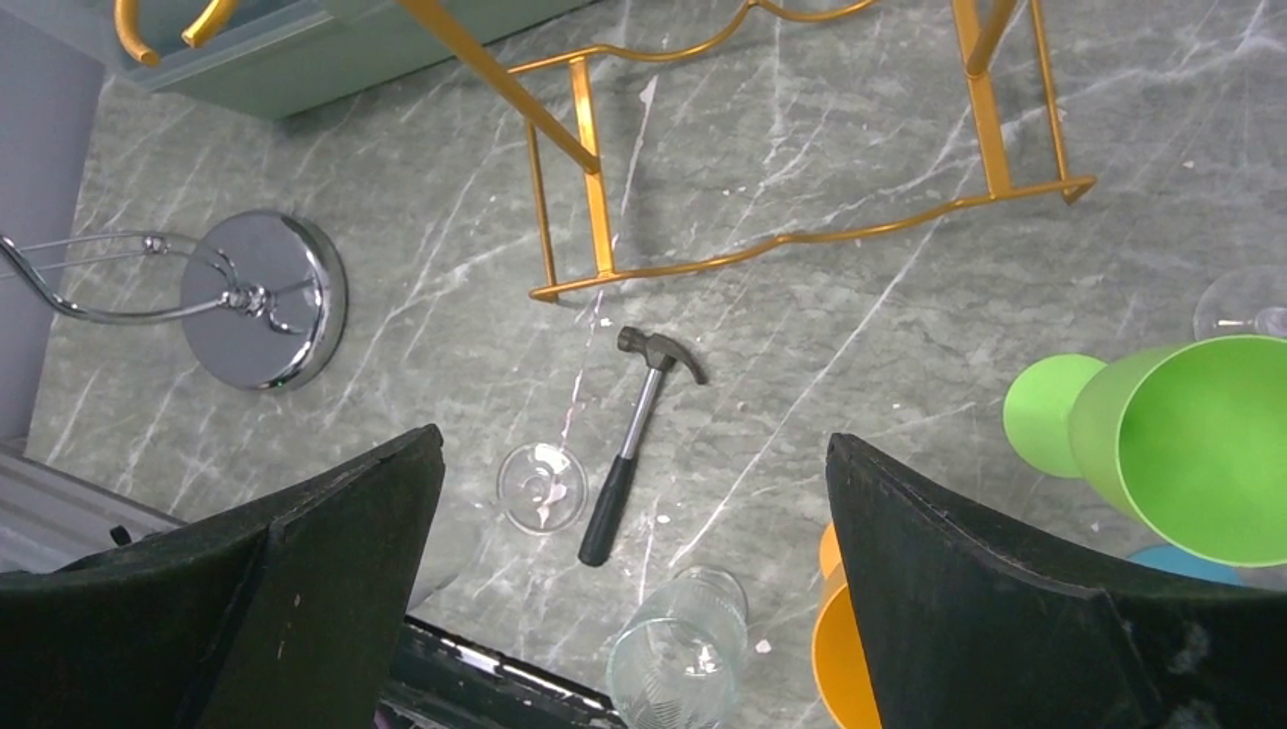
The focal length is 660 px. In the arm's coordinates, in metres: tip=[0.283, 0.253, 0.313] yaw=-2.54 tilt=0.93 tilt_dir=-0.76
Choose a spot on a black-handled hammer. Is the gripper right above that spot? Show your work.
Black-handled hammer: at (613, 486)
Where the gripper would land: (772, 403)
Error right in the picture ~ -0.106 m
Error up in the picture ~ -0.058 m
Picture right, in the arm's axes = (cos(yaw), sin(yaw)) = (cos(-2.54), sin(-2.54)) = (-0.824, -0.566)
Picture up, in the arm's axes = (-sin(yaw), cos(yaw)) = (0.566, -0.824)
Move = error right * picture right + error up * picture up = -0.106 * (-0.824, -0.566) + (-0.058) * (0.566, -0.824) = (0.055, 0.108) m
New position = tip + move = (0.283, 0.253) + (0.055, 0.108) = (0.338, 0.361) m
Length of the move = sqrt(0.055**2 + 0.108**2) = 0.121 m
Lined up (within 0.02 m)? 0.121 >= 0.02, so no
